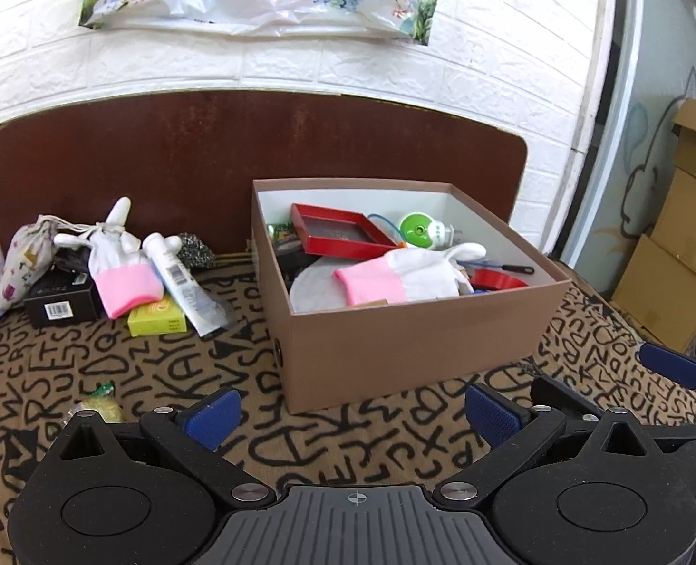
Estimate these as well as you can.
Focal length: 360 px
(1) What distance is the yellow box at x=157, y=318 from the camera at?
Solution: 33.5 centimetres
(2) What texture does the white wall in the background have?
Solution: The white wall has a raised, brick-like texture.
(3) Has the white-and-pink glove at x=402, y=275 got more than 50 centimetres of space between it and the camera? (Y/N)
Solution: N
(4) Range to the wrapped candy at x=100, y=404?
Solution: 23.4 centimetres
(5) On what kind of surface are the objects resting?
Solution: The objects are resting on a brown fabric surface printed with black letters.
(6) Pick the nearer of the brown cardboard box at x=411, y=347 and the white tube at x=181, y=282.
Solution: The brown cardboard box
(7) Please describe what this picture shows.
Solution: The picture shows a black gripper in front of a large open box filled with assorted items, with a white-and-pink glove, a tube, small boxes and other objects lying to its left.
